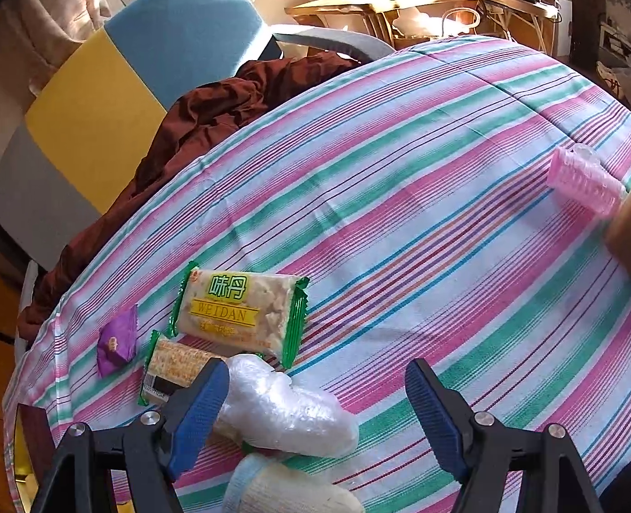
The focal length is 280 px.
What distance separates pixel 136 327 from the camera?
0.213m

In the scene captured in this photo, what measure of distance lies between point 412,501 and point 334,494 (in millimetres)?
48

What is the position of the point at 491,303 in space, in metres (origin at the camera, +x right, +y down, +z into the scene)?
(0.105, 0.026, 0.141)

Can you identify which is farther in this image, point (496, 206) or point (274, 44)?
point (274, 44)

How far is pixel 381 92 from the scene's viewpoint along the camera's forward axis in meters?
0.276

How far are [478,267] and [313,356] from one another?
0.387 feet

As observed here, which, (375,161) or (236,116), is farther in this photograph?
(236,116)

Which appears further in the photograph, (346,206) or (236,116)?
(236,116)

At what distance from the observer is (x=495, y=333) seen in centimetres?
13.2

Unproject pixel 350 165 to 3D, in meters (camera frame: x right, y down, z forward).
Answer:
(0.030, -0.079, 0.231)

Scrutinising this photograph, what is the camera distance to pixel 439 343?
0.142 metres

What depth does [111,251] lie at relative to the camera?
0.307 m

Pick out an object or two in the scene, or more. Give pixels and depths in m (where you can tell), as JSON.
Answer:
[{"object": "pink hair roller", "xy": [587, 180]}, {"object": "purple packet", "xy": [115, 344], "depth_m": 0.190}, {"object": "white rolled sock", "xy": [297, 506], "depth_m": 0.087}]

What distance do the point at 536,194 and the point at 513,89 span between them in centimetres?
17.7

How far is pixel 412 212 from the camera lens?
0.623 feet

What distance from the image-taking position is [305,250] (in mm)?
203

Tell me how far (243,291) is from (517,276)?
178 millimetres

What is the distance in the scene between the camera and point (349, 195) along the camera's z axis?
215 millimetres
